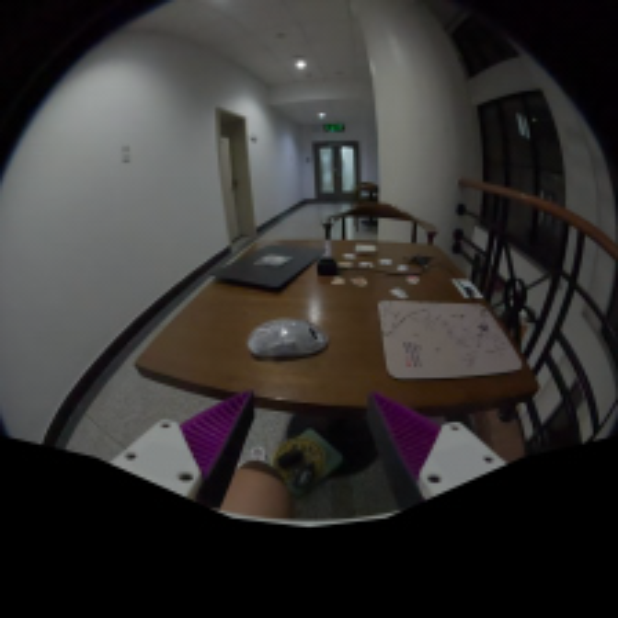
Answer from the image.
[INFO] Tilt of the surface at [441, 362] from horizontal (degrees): 1
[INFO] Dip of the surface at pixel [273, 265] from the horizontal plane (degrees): 1
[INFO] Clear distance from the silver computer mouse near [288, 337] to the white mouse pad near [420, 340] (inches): 3.5
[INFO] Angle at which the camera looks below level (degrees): 32
